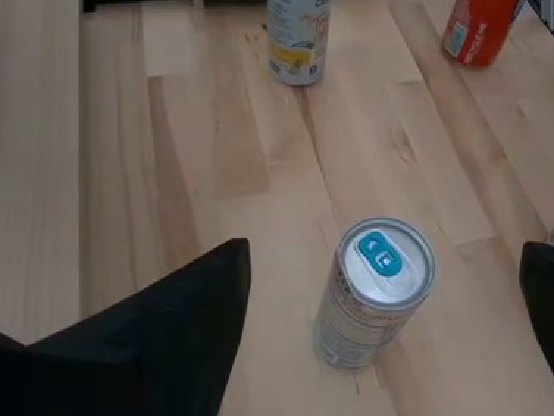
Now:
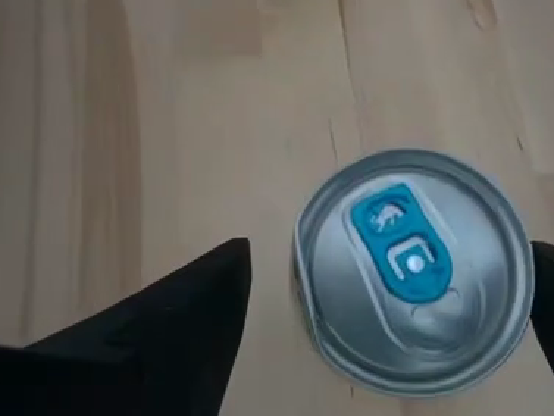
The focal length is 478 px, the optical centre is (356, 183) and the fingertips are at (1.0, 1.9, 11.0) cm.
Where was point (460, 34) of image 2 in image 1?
[393, 165]
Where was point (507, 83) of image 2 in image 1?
[427, 192]
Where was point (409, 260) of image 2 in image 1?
[384, 260]
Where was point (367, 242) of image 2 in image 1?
[366, 255]
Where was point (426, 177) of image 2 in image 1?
[386, 229]
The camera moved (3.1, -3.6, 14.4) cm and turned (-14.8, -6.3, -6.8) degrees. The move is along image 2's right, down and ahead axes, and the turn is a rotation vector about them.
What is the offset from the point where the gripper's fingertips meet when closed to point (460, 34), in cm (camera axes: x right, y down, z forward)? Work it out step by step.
Same point in image 1: (393, 165)
Lens distortion: small
With the camera's turn undone = (393, 165) rotated by (14.8, 6.3, 6.8) degrees = (459, 44)
Shift in y = 44 - 34 = 10 px
Pixels from centre = 44 - 183 = -139 px
Depth = (focal length * move down - pixels from centre * move ahead) / shift = (478 * (-3.6) - (-139) * 14.4) / 10 = (-1720.8 - (-2001.6)) / 10 = 280.8 / 10 = 28.1 cm
Right of the camera = (x - centre x) * depth / focal length = (460 - 356) * 28.1 / 478 = 6.1 cm
Down from the camera = (y - centre y) * depth / focal length = (34 - 183) * 28.1 / 478 = -8.8 cm
From the fingertips = (right, down, depth) - fingertips = (6.1, -8.8, 28.1) - (1.0, 1.9, 11.0) = (5.1, -10.7, 17.1) cm
Is that point where the fingertips would close? no
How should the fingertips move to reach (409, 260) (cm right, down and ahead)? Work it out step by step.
Same point in image 1: (384, 260)
Lens distortion: small
With the camera's turn undone = (384, 260) rotated by (14.8, 6.3, 6.8) degrees = (435, 142)
Shift in y = 142 - 260 = -118 px
Pixels from centre = 142 - 183 = -41 px
Depth = (focal length * move down - pixels from centre * move ahead) / shift = (478 * (-3.6) - (-41) * 14.4) / (-118) = (-1720.8 - (-590.4)) / (-118) = -1130.4 / (-118) = 9.6 cm
Right of the camera = (x - centre x) * depth / focal length = (409 - 356) * 9.6 / 478 = 1.1 cm
Down from the camera = (y - centre y) * depth / focal length = (260 - 183) * 9.6 / 478 = 1.5 cm
From the fingertips = (right, down, depth) - fingertips = (1.1, 1.5, 9.6) - (1.0, 1.9, 11.0) = (0.1, -0.4, -1.4) cm
Is that point where the fingertips would close? yes
